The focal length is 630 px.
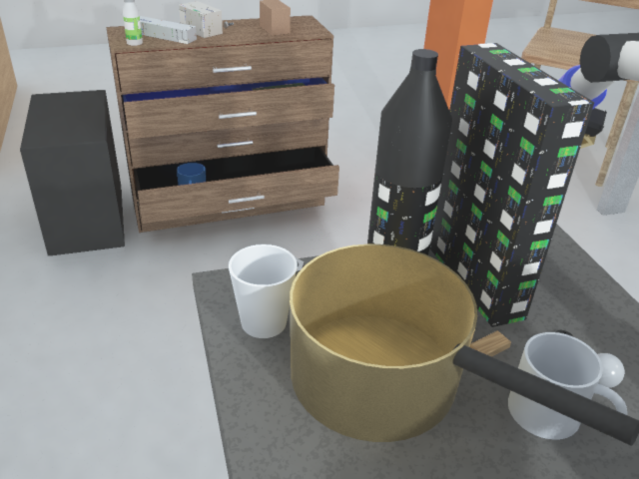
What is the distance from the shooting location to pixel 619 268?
2057 millimetres

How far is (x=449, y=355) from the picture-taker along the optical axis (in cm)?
60.9

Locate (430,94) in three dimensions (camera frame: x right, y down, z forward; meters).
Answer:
(0.131, -0.171, 0.739)

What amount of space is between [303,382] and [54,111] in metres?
1.623

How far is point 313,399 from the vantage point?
2.194ft

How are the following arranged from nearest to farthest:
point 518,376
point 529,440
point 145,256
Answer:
point 518,376 < point 529,440 < point 145,256

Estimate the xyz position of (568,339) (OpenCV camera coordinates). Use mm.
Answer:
(272, 110, 687)

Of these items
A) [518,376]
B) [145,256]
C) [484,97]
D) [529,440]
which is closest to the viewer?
[518,376]

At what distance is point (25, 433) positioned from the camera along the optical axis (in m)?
1.448

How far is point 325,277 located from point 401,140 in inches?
7.43

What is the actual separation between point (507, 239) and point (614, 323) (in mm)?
215

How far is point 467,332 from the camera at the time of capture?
68.5cm

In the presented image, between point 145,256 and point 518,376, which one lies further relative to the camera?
point 145,256

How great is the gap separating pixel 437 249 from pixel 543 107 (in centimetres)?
31.9

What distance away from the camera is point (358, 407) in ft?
2.077

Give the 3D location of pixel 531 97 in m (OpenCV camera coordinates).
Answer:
(0.224, -0.150, 0.664)

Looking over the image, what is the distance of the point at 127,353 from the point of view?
166.3 centimetres

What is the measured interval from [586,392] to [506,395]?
10.5cm

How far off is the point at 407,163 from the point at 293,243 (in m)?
1.344

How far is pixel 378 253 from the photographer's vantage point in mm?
760

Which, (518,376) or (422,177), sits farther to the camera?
(422,177)

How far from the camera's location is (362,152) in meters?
2.649
